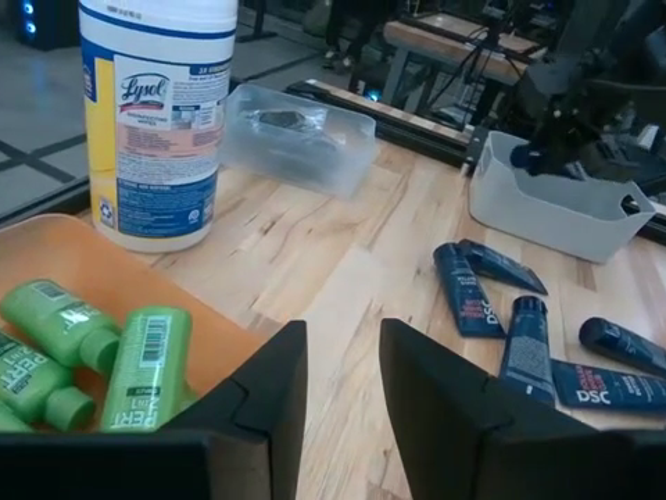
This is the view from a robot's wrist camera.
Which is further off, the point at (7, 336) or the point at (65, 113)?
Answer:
the point at (65, 113)
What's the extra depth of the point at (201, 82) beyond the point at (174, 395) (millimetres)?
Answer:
85 millimetres
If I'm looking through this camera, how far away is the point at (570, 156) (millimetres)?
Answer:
493 millimetres
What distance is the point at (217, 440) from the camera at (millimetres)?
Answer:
34 millimetres
